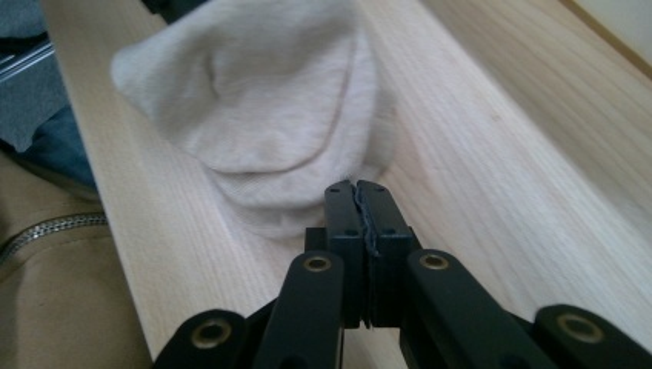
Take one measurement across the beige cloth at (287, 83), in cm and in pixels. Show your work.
True size ≈ 6.5 cm
Edges: (194, 154), (361, 29)
Size in pixels = √((361 - 194)² + (154 - 29)²) = 209 px
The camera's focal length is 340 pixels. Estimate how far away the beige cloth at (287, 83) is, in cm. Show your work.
Distance from the camera = focal length · true size / size in pixels = 340 · 6.5 / 209 = 10.6 cm
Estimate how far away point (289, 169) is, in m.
0.102
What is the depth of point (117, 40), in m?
0.175
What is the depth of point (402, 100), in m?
0.139
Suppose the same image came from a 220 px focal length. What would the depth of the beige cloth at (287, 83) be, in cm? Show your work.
Distance from the camera = focal length · true size / size in pixels = 220 · 6.5 / 209 = 6.8 cm
